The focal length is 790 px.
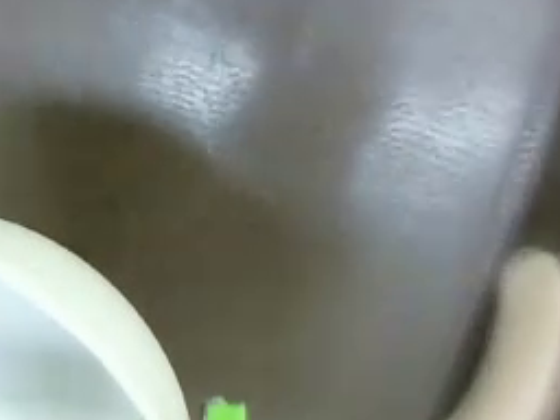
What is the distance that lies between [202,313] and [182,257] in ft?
0.06

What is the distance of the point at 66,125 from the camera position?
224mm

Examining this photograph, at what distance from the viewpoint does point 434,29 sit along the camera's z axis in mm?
216

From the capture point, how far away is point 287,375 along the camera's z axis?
0.25 m

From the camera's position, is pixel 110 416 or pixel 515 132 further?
pixel 515 132

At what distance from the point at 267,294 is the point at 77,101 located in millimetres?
80

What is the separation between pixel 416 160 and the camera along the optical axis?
8.91 inches

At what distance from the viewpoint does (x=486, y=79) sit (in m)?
0.22

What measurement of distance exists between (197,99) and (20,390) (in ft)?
0.32

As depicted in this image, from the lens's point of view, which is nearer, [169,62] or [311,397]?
[169,62]

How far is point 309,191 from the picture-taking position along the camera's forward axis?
229 millimetres

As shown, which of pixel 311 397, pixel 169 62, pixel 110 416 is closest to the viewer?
pixel 110 416

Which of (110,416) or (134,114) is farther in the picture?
(134,114)

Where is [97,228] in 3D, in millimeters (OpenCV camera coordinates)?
(-54, 5, 234)

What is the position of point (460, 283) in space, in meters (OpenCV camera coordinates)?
(0.055, 0.022, 0.237)

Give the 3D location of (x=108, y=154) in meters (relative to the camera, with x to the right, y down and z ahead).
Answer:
(-0.049, -0.016, 0.226)

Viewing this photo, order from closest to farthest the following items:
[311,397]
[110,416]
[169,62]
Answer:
[110,416], [169,62], [311,397]

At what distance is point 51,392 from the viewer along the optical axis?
15.9cm

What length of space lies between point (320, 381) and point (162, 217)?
72 mm

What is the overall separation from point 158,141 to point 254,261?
1.79 inches

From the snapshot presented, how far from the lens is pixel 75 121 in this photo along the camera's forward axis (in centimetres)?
22.3

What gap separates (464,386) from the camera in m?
0.25
